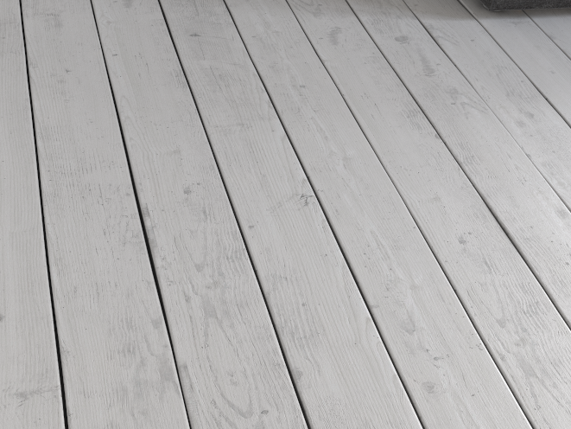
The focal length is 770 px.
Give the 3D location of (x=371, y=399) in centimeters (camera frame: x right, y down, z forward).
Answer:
(13, 29, 121)

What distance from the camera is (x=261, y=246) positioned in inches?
55.3

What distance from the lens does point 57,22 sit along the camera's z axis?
1840 millimetres

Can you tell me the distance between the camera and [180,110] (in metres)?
1.66

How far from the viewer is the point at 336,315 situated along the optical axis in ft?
4.32

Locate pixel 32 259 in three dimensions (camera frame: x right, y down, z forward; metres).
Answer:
(-0.44, 0.08, 1.31)

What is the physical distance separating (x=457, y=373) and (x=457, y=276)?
0.22m

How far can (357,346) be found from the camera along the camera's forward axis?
50.2 inches

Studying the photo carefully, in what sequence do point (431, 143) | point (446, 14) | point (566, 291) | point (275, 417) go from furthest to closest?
1. point (446, 14)
2. point (431, 143)
3. point (566, 291)
4. point (275, 417)

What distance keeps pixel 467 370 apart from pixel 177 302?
49cm

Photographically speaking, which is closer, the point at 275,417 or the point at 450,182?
the point at 275,417

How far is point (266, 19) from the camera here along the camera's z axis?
1986 mm

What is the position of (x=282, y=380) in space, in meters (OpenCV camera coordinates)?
(-0.01, 0.26, 1.21)

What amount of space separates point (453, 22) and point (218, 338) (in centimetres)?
127

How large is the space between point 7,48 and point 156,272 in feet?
2.49

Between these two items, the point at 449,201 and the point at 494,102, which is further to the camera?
the point at 494,102

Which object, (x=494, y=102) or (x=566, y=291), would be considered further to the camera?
(x=494, y=102)

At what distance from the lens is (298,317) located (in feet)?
4.27

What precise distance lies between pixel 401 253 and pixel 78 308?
0.59m

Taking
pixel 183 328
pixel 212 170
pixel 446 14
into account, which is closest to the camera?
pixel 183 328

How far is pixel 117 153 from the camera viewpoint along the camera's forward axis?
1532 millimetres

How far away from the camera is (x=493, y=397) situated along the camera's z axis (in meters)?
1.24

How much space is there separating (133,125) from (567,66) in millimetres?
1166
